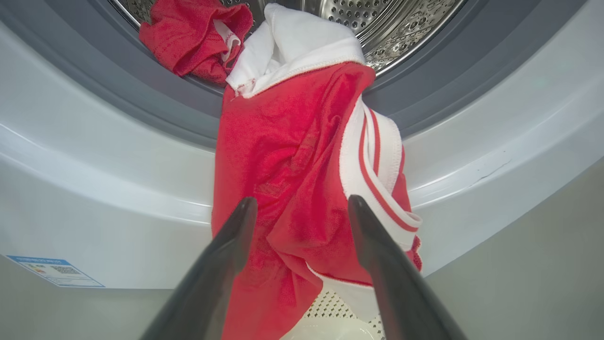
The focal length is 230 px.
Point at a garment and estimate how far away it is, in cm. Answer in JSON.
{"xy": [309, 149], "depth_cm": 15.9}
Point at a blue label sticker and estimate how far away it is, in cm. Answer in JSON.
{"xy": [55, 269], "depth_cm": 30.3}
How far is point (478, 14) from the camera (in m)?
0.152
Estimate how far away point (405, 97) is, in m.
0.185
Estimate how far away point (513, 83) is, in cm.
15.3
